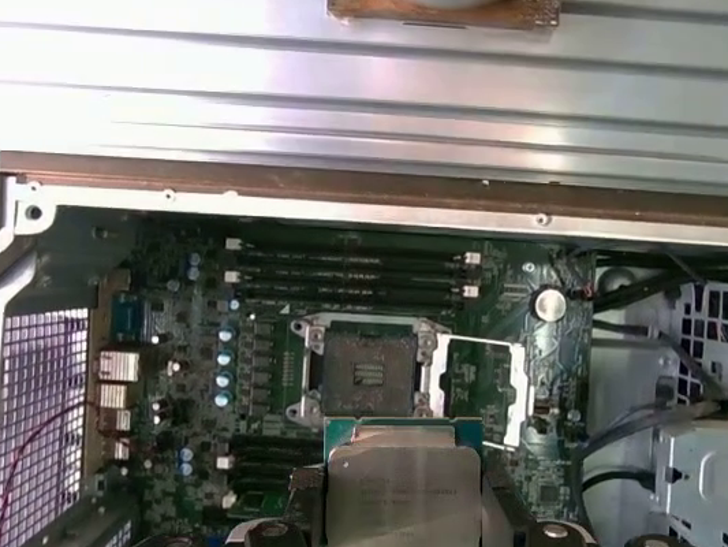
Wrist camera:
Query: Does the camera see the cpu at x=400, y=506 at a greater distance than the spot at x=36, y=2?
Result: No
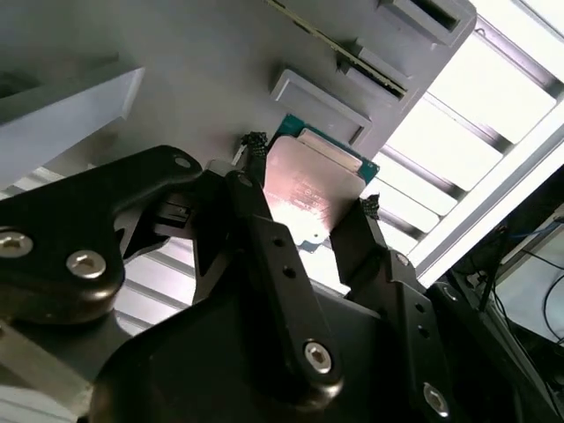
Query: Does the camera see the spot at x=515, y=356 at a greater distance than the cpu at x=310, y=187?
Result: Yes
